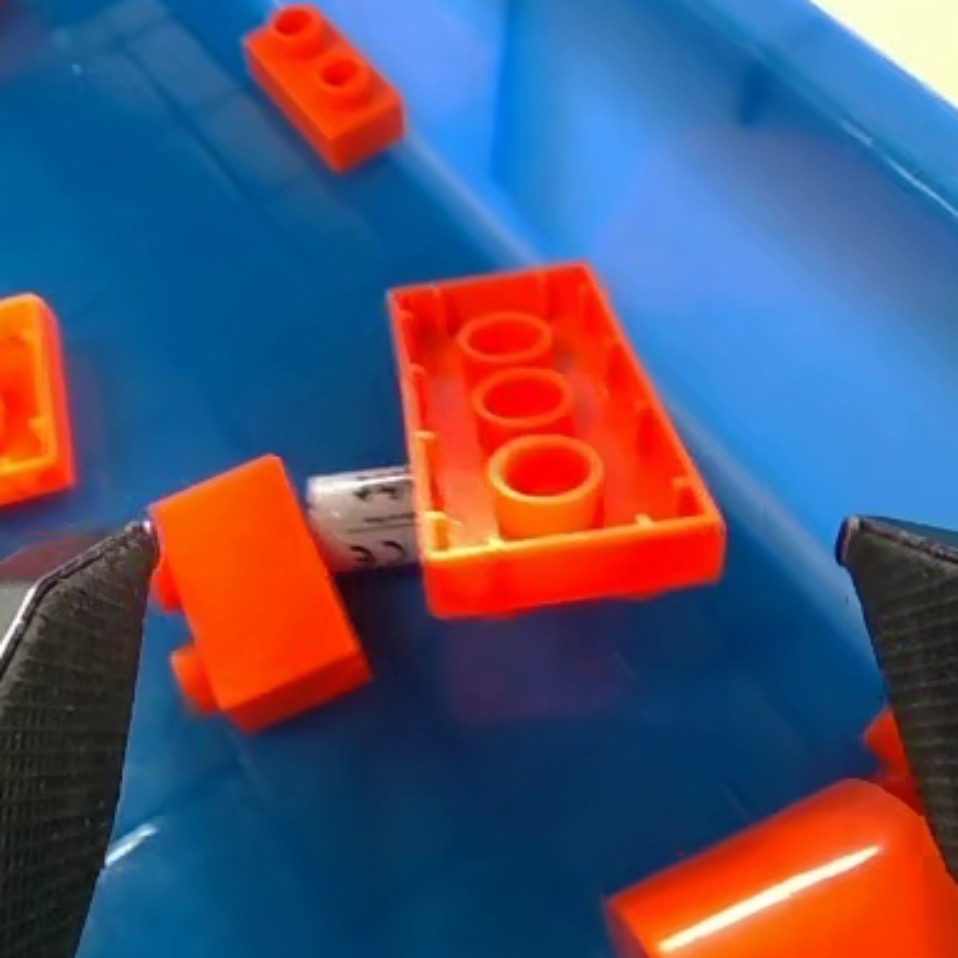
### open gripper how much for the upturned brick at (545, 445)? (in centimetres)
3.3 centimetres

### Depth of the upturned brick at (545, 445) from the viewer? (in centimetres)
12.3 centimetres

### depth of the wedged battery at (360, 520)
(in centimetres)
13.8 centimetres

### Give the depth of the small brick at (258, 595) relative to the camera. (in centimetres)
13.0 centimetres

